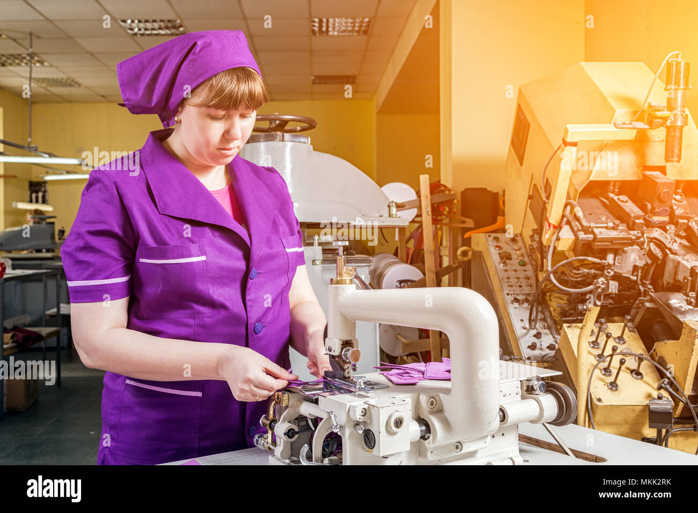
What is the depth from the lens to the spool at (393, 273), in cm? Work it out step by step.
Edges: (369, 273), (422, 273)
Actual span across the line of sight: about 34.5 cm
Span in pixels = 422 - 369 = 53 px
Focal length: about 530 px
Distance from the camera = focal length * actual span / span in pixels = 530 * 34.5 / 53 = 345.0 cm
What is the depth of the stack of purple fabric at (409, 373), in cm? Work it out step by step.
Edges: (376, 368), (450, 361)
Actual span across the line of sight: about 13.5 cm
Span in pixels = sqrt((450 - 376)^2 + (368 - 361)^2) = 74 px
Distance from the camera = focal length * actual span / span in pixels = 530 * 13.5 / 74 = 96.7 cm
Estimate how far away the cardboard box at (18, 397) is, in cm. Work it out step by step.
Edges: (3, 394), (38, 394)
Actual span across the line of sight: about 24.0 cm
Span in pixels = 38 - 3 = 35 px
Distance from the camera = focal length * actual span / span in pixels = 530 * 24.0 / 35 = 363.4 cm
